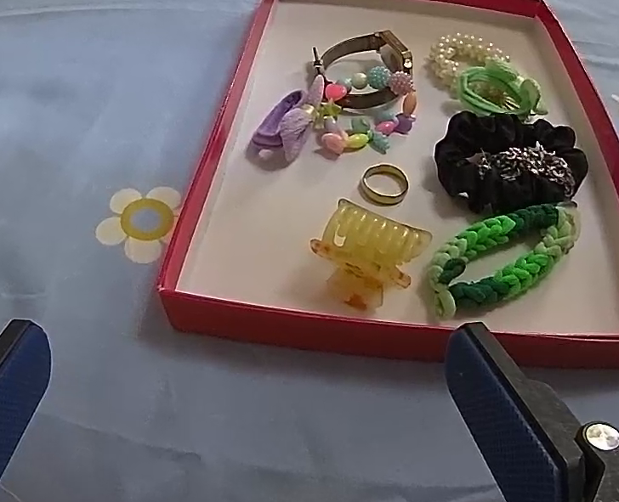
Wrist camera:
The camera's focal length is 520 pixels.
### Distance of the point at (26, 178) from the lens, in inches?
9.7 in from the camera.

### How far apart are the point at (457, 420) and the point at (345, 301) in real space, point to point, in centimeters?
Straight line: 6.7 cm.

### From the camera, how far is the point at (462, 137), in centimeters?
The point at (462, 137) sits about 24.6 cm away.

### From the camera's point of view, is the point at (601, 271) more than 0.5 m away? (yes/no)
No

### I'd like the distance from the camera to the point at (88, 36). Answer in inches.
Estimated at 13.1 in.

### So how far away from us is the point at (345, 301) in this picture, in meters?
About 0.216 m from the camera.

